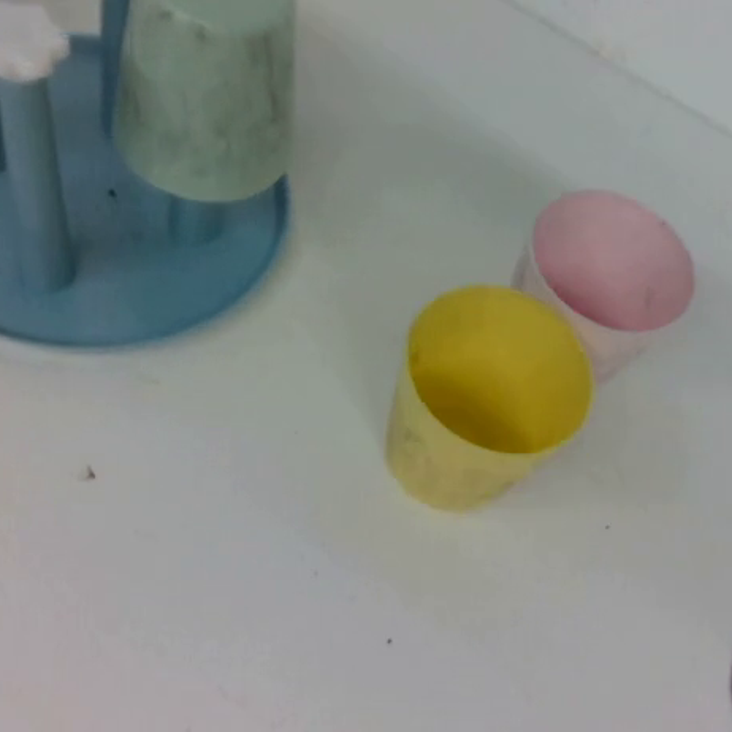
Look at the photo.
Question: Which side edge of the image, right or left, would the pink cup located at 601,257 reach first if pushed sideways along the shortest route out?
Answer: right

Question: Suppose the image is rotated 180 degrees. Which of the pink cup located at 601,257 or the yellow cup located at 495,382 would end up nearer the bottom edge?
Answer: the pink cup

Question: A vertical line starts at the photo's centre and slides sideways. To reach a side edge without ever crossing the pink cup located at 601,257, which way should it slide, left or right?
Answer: left

